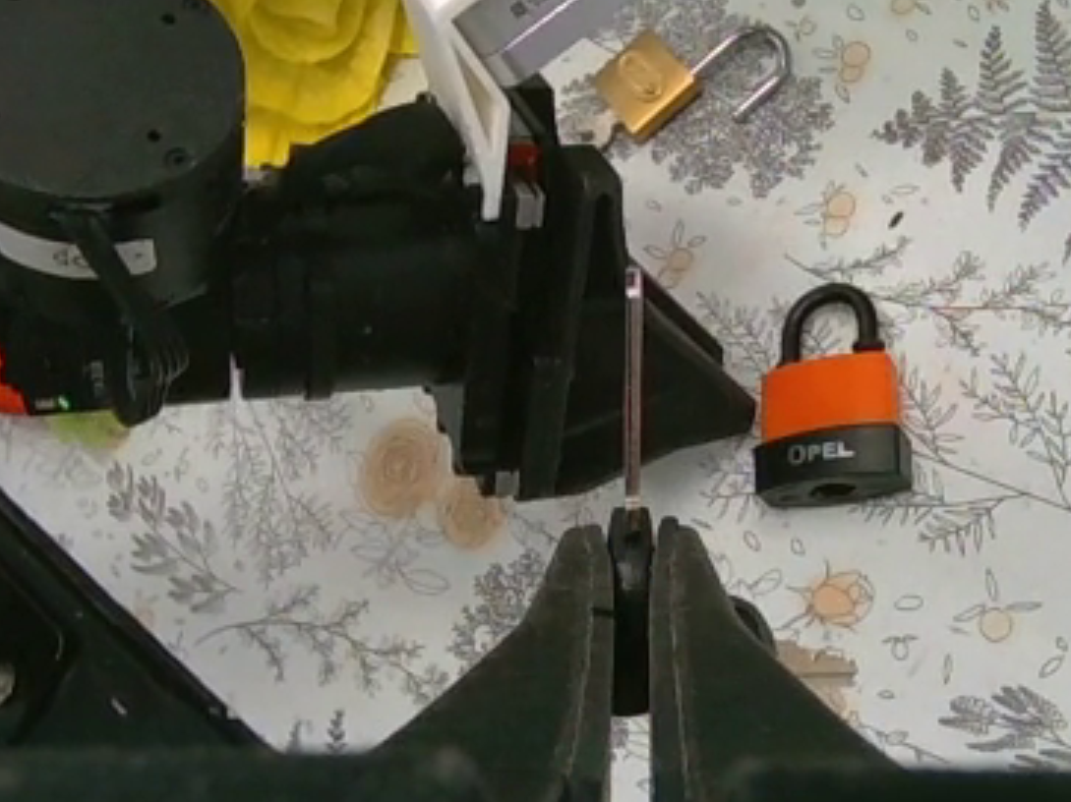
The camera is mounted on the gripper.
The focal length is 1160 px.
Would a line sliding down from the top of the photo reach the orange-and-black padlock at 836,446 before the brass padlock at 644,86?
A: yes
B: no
B
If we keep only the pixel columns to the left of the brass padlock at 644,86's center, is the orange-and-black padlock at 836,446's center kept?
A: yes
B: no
B
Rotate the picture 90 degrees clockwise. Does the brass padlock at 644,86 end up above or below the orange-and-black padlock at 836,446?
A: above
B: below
A
